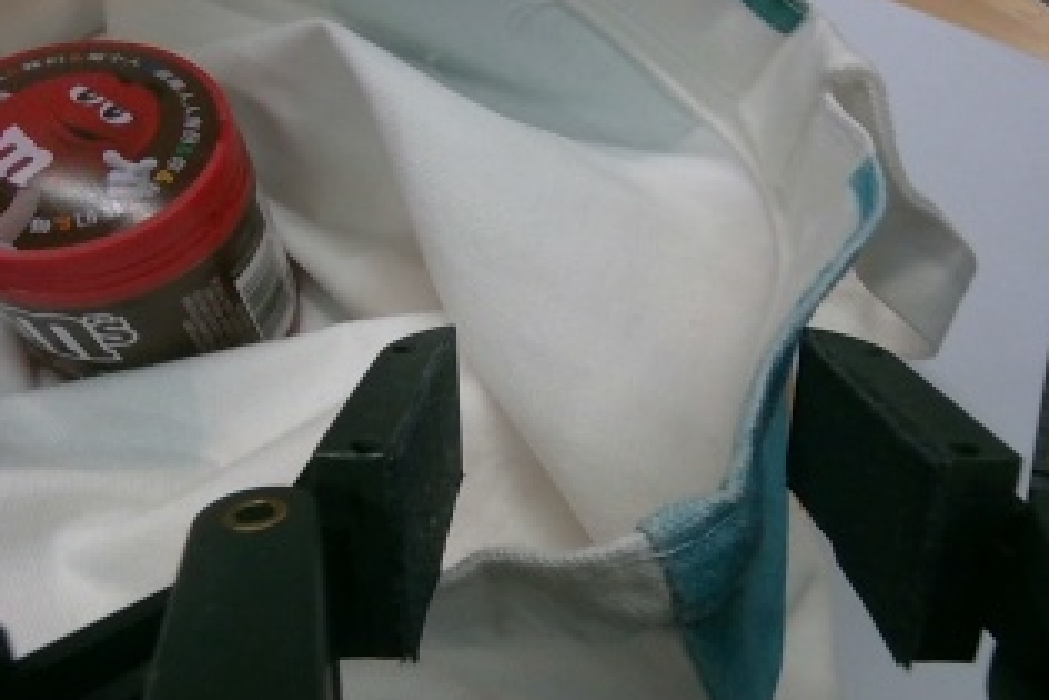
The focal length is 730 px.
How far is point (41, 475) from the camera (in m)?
0.150
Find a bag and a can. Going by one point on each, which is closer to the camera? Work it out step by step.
Bag: at (564, 125), depth ≈ 19.4 cm
Can: at (74, 178), depth ≈ 14.2 cm
Compare the depths: 14.2 < 19.4
Closer to the camera: can
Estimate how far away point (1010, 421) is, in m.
0.225
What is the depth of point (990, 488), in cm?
6.8
